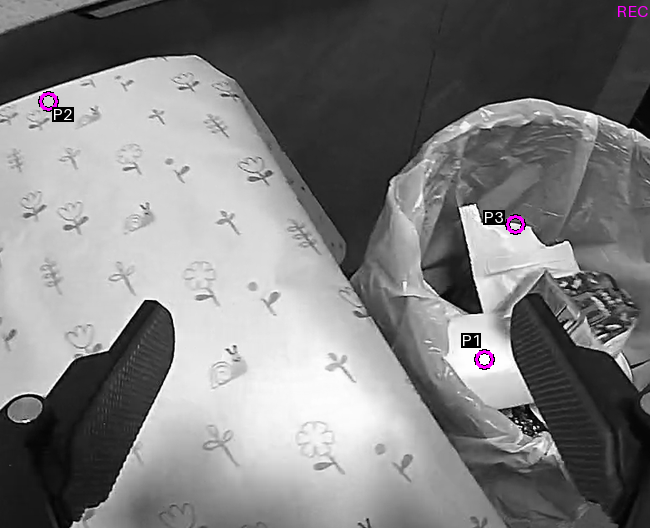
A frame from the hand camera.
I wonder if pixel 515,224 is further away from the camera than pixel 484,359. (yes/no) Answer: Yes.
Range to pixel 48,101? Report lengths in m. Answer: 0.313
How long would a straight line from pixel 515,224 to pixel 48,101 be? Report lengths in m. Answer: 0.365
